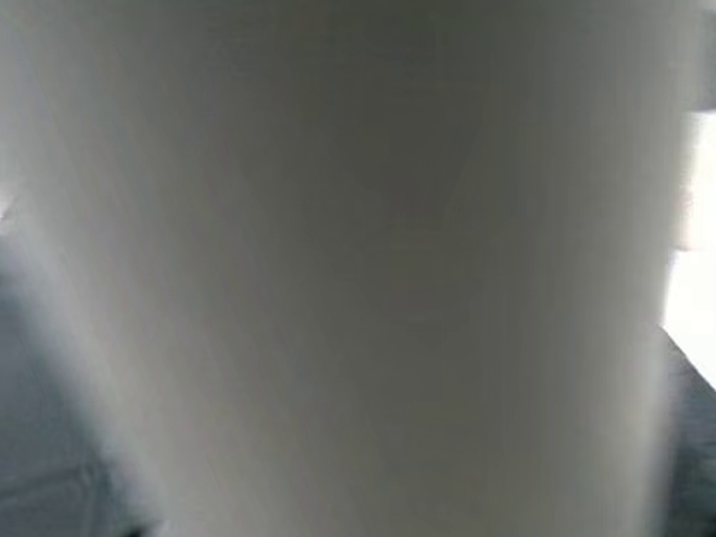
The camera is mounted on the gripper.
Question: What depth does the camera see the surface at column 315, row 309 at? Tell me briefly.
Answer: 4.9cm, roughly.

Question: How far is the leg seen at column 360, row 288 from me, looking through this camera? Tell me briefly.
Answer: Its depth is about 4.8cm.

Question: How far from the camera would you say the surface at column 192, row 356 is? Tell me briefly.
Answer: It's 5.4cm away.

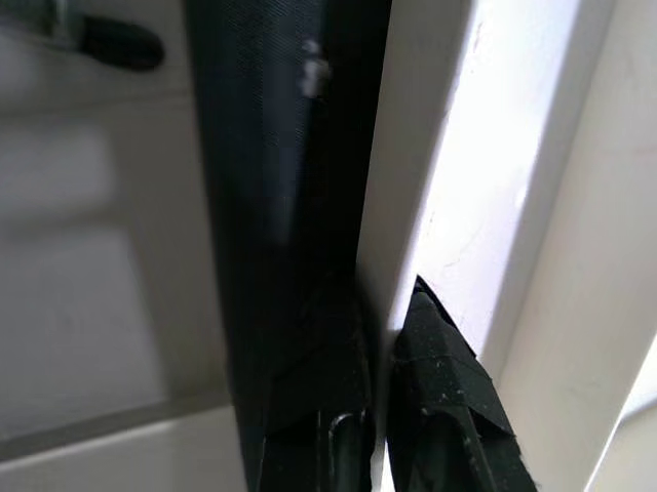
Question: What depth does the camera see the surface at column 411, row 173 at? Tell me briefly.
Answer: 6.5cm, roughly.

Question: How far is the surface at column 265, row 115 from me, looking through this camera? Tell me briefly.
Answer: Its depth is about 7.8cm.

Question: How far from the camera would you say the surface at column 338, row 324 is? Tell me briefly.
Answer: It's 7.7cm away.

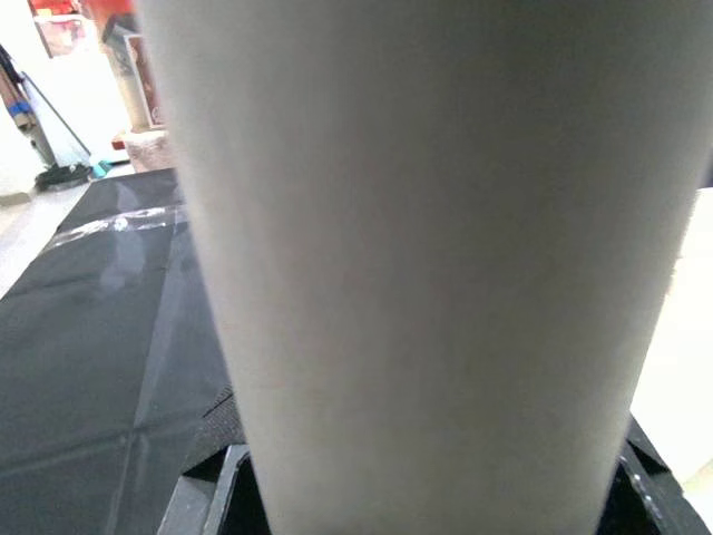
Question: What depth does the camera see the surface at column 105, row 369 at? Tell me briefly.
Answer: 29.1cm, roughly.

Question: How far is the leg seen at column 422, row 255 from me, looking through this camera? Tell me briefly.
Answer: Its depth is about 4.4cm.

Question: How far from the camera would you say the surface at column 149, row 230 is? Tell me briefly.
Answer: It's 47.6cm away.

